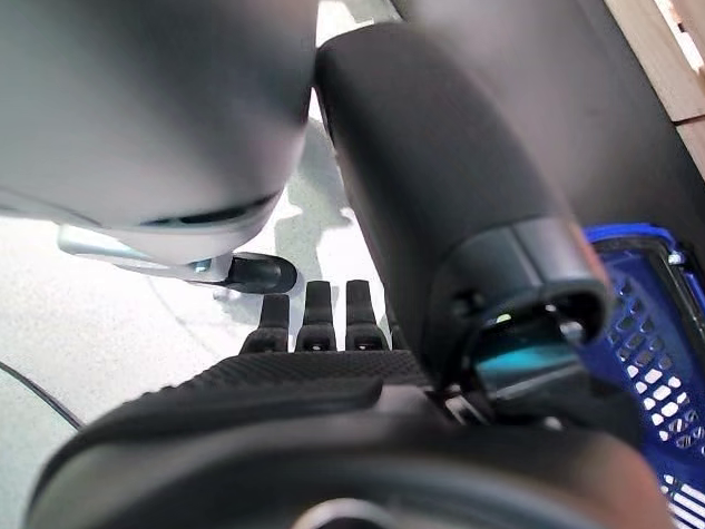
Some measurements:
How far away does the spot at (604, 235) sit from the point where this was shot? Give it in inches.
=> Approximately 12.9 in.
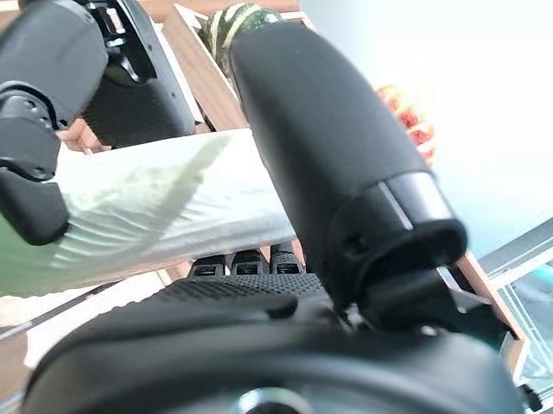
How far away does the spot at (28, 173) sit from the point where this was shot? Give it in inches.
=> Approximately 4.0 in.
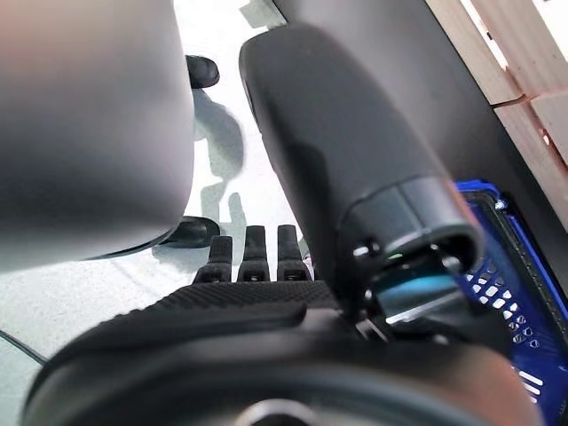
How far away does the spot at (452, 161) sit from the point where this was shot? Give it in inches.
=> Approximately 17.4 in.
